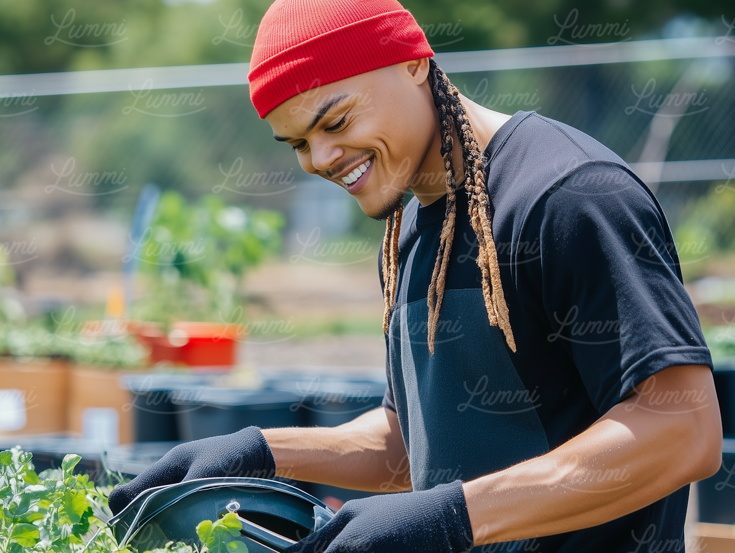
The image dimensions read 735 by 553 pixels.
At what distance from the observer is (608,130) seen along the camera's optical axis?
848 centimetres

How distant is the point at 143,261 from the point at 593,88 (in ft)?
16.5

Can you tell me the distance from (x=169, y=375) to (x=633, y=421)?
10.3ft

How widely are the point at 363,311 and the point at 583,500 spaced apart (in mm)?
7697

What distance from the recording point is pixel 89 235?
9.61 m

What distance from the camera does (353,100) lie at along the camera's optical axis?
55.0 inches

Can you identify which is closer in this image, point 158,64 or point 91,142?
point 91,142

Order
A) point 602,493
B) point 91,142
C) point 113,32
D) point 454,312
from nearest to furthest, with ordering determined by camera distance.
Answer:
point 602,493 < point 454,312 < point 91,142 < point 113,32

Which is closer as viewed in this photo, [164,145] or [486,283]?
[486,283]

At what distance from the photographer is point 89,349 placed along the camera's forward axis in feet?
15.1

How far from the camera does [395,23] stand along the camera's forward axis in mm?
1465

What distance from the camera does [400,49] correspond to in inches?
57.0

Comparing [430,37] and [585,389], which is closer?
[585,389]

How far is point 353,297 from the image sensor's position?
940cm

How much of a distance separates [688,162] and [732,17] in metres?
7.96

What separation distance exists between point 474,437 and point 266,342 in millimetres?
6624

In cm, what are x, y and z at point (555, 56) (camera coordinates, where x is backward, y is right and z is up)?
(-756, 172, 202)

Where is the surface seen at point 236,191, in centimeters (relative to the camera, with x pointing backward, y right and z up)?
(-866, -139, 90)

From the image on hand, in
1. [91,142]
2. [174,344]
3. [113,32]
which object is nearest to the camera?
[174,344]

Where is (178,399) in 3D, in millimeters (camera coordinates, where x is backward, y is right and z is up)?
(-3701, -850, -556)

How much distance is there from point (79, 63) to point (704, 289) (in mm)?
21840

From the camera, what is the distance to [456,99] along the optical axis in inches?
58.2

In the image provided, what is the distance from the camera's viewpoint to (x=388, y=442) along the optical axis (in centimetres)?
178
